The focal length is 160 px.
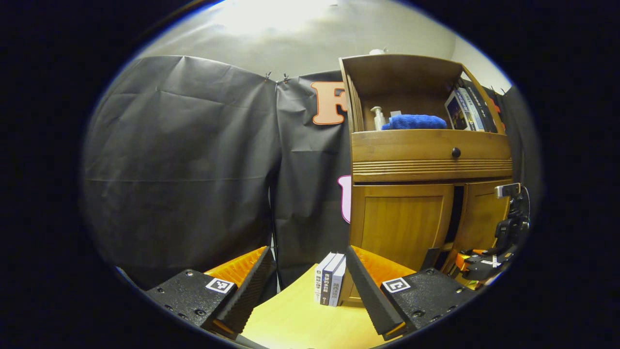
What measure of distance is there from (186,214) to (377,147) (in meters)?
0.612

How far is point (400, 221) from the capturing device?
0.317m

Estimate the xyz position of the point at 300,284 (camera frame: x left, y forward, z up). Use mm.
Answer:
(45, 572, -598)

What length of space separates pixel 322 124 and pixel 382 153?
1.722 feet

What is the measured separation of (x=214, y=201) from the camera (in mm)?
461

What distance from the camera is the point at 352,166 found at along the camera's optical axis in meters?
0.378

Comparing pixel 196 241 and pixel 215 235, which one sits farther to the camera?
pixel 215 235

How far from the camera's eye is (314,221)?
2.459 feet

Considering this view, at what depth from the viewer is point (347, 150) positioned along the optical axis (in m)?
0.741

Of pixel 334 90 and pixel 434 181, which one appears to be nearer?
pixel 434 181

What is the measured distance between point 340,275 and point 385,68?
89.4 centimetres

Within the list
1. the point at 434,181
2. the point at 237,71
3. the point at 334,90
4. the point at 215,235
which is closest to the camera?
the point at 434,181

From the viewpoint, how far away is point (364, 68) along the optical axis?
0.480m

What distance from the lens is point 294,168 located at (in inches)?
29.82

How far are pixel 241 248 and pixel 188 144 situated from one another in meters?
0.495

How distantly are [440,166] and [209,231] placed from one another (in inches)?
28.28

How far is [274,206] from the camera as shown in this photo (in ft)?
2.320

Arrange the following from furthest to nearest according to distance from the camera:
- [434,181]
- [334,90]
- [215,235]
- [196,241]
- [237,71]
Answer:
[334,90], [237,71], [215,235], [196,241], [434,181]

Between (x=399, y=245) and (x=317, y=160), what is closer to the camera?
(x=399, y=245)

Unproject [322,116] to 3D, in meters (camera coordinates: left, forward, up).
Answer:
(-0.071, 0.795, 0.369)

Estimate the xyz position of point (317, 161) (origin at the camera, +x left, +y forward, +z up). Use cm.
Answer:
(-3.7, 74.9, 7.8)

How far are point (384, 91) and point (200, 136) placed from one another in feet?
2.858

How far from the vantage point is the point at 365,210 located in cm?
35.8
